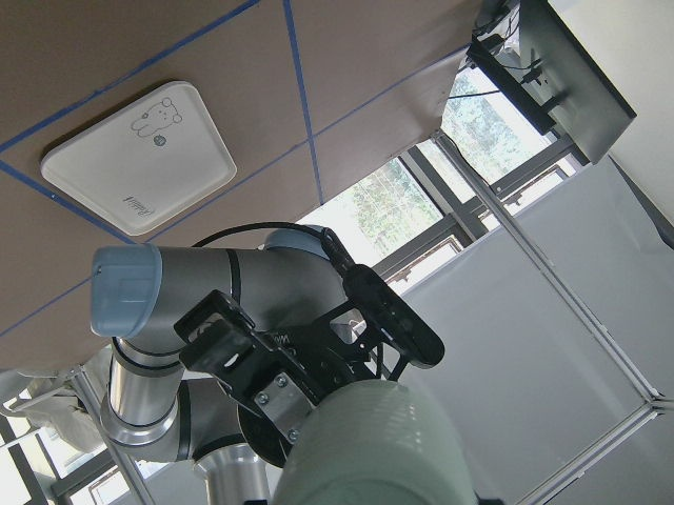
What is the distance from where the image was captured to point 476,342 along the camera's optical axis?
8.241 feet

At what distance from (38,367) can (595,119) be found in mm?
1361

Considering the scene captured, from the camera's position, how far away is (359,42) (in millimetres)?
796

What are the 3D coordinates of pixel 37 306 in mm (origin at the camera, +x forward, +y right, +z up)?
(914, -562, -98)

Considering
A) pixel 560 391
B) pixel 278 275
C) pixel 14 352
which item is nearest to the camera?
pixel 278 275

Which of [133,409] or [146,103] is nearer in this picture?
[133,409]

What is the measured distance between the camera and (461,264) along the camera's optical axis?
8.401ft

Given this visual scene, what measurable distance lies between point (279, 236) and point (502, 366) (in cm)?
230.2

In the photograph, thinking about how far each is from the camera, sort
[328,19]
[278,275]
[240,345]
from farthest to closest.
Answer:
[328,19], [278,275], [240,345]

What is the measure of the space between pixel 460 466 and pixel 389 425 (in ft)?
0.106

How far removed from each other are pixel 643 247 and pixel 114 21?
2825mm

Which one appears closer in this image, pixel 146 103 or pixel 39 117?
pixel 39 117

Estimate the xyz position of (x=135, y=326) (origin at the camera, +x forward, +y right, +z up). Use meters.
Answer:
(0.373, -0.154, -0.055)

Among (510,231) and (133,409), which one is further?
(510,231)

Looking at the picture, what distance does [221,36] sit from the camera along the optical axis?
1.995ft

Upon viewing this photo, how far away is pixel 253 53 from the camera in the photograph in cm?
66.9

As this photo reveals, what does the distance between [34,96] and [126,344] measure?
30.7cm

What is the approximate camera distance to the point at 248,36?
2.085 ft

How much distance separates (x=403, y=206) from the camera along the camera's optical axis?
2.882 metres

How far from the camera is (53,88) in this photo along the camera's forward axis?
0.528m

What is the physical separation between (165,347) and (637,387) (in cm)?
126.7

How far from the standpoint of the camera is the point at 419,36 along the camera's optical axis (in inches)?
35.11

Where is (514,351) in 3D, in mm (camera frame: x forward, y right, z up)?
(2493, 904, -497)
